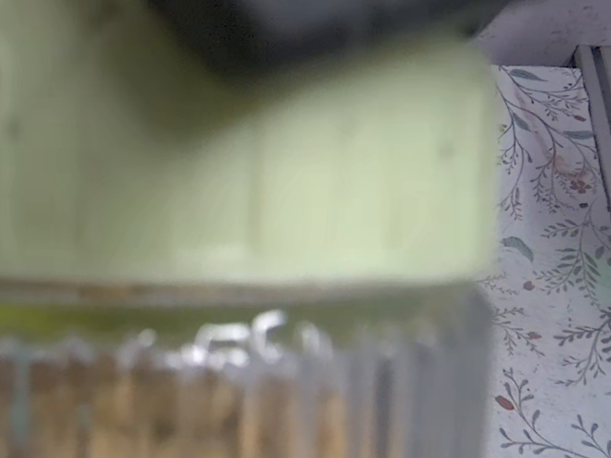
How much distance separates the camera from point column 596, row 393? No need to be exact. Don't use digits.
forty-four centimetres
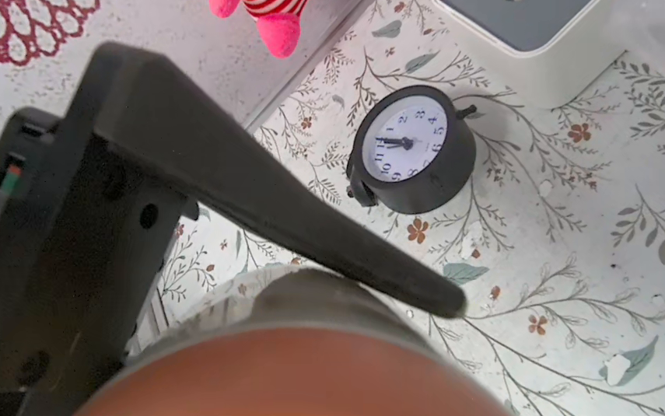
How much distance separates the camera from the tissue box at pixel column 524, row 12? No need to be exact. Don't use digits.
thirty-seven centimetres
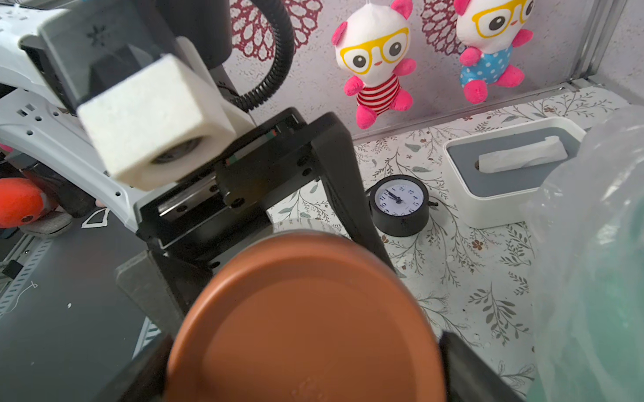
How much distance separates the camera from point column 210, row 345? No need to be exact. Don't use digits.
eight centimetres
